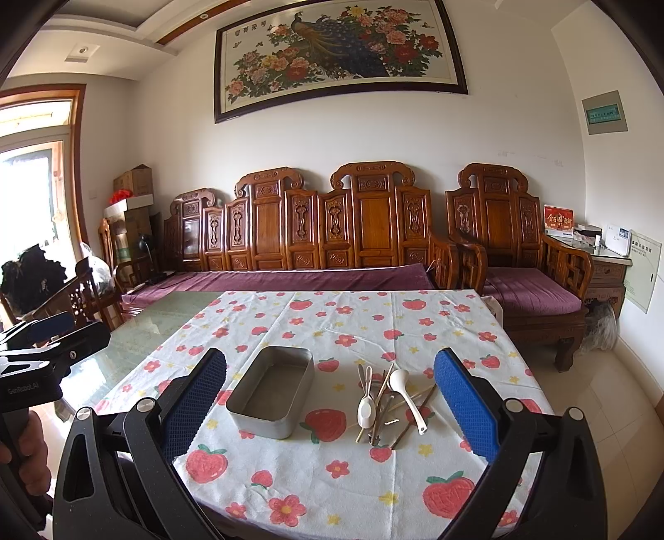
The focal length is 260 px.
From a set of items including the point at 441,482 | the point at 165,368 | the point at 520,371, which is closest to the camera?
the point at 441,482

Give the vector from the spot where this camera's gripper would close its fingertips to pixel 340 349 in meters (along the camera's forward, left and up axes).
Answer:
(0.492, -0.024, -0.134)

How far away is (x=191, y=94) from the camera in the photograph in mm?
1488

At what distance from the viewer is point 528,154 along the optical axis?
3.884 feet

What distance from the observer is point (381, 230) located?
4.928 feet

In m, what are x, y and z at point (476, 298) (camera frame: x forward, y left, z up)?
(0.791, -0.511, -0.062)

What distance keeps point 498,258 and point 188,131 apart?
2490 millimetres

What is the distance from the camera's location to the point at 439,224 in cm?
150.5

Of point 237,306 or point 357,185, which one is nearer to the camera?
point 237,306

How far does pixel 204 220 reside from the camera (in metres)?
1.774

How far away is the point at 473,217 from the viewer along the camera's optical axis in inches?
53.72

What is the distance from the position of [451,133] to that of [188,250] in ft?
6.940

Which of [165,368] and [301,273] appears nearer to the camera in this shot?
[165,368]

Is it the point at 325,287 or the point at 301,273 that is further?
the point at 301,273

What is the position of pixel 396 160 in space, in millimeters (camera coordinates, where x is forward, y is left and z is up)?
(1437, -412, 750)

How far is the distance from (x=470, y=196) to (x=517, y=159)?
0.494 metres

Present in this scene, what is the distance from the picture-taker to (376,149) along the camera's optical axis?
1.442 m

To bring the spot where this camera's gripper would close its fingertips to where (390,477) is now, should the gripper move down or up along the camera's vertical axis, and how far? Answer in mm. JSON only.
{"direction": "down", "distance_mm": 254}

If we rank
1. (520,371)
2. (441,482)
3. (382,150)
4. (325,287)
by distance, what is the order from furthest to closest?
(382,150) > (325,287) > (520,371) > (441,482)

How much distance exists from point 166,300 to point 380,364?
3.281 feet

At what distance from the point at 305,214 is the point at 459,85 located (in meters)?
1.378

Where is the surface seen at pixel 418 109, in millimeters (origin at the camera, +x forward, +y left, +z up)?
(1284, -556, 1083)

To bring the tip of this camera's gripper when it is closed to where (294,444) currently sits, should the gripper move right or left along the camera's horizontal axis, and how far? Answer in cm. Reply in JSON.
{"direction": "left", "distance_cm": 6.2}

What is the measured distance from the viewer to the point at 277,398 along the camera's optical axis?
47.1 centimetres

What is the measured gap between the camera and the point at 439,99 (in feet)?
4.023

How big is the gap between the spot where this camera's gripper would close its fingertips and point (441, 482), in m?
0.331

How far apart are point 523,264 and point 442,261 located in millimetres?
733
